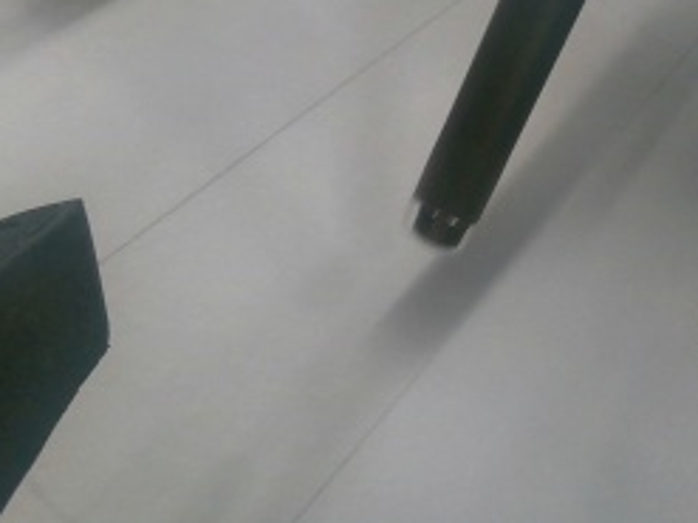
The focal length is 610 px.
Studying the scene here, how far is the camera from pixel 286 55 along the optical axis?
237 millimetres

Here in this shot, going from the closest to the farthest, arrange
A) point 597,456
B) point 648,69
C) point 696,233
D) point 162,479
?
point 162,479, point 597,456, point 696,233, point 648,69

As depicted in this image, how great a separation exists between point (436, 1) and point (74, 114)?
0.157 meters

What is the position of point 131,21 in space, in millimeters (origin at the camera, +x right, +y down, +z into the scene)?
(-81, -90, 232)

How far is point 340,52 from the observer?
24.3cm

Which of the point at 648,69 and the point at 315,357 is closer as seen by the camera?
the point at 315,357

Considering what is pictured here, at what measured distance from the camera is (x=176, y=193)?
7.86 inches

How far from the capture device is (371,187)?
0.213 meters

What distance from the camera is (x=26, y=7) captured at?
0.227 metres

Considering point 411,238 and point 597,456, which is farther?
point 411,238

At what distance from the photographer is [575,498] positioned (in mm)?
172

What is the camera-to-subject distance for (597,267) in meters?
0.214

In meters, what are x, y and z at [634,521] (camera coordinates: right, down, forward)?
(0.082, 0.075, 0.171)

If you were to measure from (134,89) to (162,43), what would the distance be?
24mm

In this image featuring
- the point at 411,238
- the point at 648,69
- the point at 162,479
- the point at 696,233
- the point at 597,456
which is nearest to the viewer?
the point at 162,479

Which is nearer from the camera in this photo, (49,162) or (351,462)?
(351,462)

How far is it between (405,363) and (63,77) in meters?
0.152

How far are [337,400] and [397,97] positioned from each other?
0.122m

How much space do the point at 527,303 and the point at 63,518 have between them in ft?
0.484

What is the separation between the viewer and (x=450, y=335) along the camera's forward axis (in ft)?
0.626

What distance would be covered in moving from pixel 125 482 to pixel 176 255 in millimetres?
67

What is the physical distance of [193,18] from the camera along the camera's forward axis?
0.239 meters

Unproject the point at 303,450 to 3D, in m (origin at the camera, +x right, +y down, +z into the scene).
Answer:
(-0.012, 0.052, 0.167)
